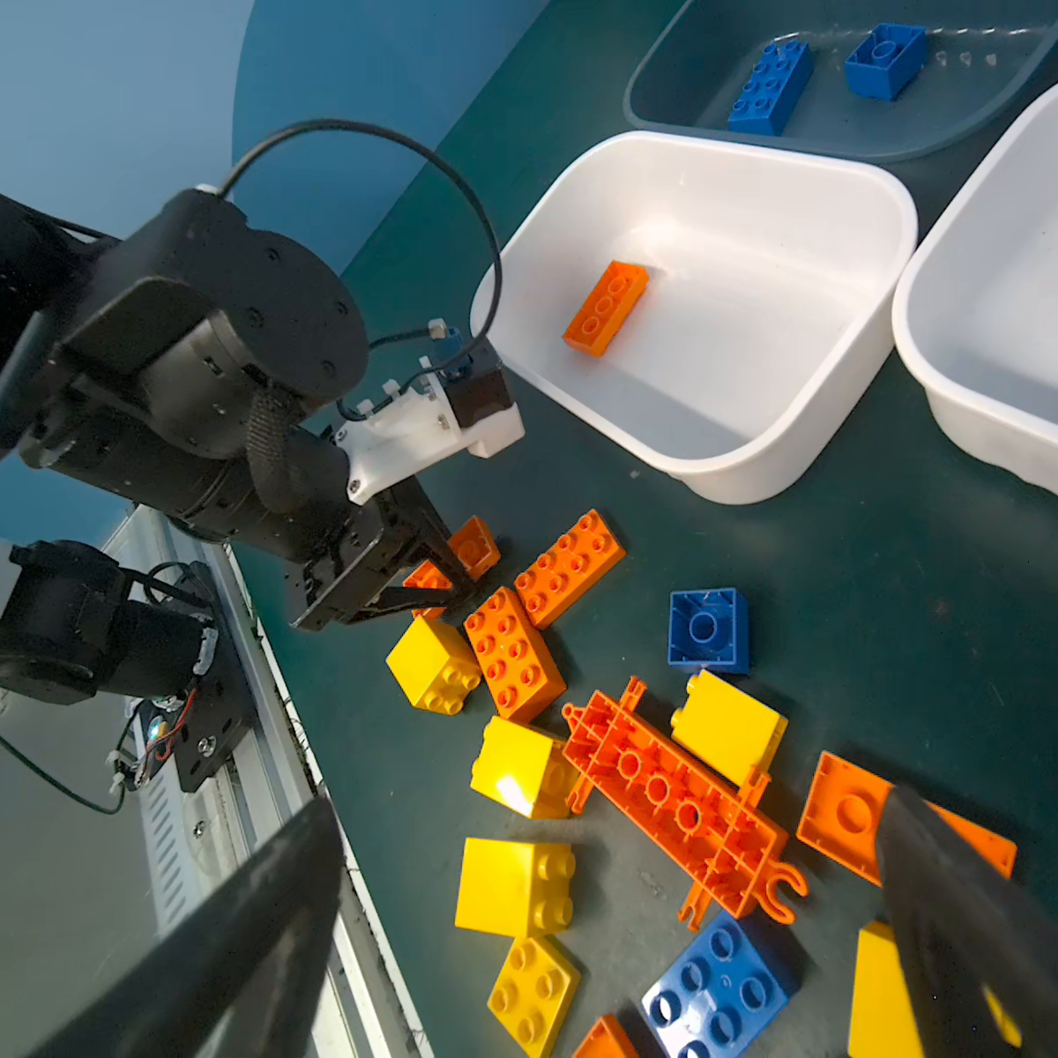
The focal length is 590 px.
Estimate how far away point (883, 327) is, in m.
0.259
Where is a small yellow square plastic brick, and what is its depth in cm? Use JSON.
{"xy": [512, 894], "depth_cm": 25.2}
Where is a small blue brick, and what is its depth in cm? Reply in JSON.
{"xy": [782, 71], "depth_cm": 39.4}
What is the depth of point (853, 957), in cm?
21.2
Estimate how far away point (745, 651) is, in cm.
26.5
